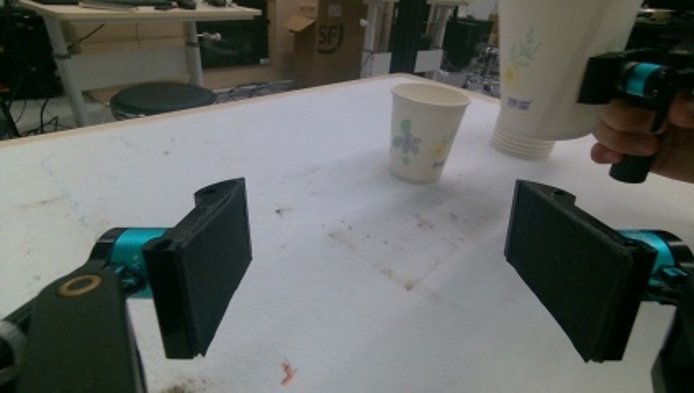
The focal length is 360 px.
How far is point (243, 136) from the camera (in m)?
0.405
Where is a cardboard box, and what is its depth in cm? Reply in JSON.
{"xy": [324, 25], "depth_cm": 247.8}
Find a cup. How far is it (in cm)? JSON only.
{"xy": [419, 159], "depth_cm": 32.9}
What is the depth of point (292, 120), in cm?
46.1
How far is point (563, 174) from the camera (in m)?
0.394
